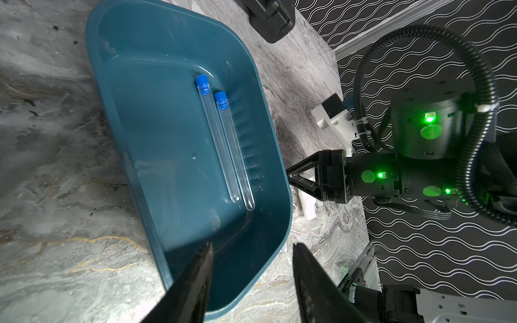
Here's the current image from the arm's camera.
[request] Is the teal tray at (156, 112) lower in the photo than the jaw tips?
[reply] no
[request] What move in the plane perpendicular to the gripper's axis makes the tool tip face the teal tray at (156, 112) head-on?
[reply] 0.103 metres to the left / 0.038 metres up
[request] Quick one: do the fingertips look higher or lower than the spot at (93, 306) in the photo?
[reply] higher
